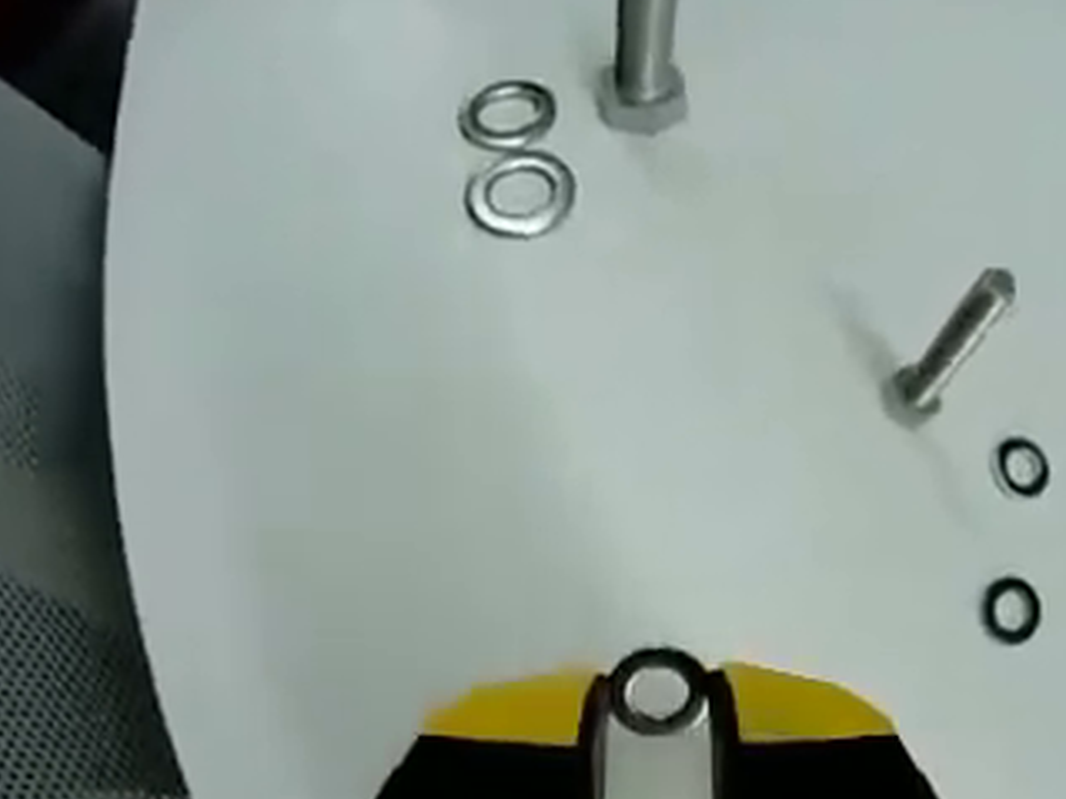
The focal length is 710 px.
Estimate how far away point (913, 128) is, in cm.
24.9
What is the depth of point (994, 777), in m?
0.143
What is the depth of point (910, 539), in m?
0.175
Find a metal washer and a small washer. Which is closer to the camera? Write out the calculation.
Metal washer: at (516, 225), depth ~ 22.1 cm
Small washer: at (529, 101), depth ~ 25.0 cm
Comparison: 22.1 < 25.0
Answer: metal washer
